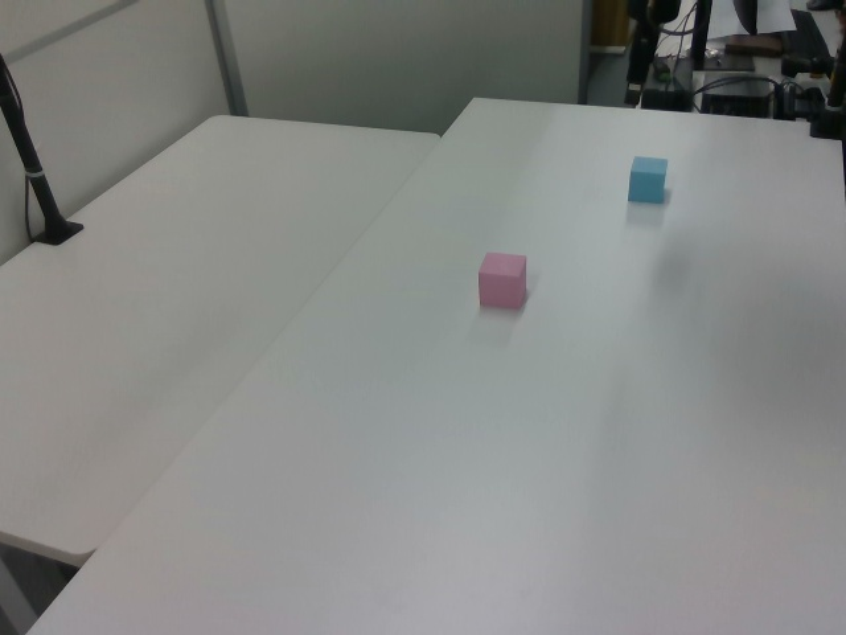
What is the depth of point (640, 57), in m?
1.120
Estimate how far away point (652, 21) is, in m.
1.113
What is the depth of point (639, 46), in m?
1.110
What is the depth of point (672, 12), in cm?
110.9
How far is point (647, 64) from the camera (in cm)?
112.0
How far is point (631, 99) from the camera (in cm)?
117.7
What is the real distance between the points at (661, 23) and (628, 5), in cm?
5.3
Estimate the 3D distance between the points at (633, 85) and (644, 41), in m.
0.070
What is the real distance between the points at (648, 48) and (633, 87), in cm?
7.0
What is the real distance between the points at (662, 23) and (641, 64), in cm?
6.1
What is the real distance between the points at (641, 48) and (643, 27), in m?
0.036
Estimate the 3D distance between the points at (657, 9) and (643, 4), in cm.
2.1
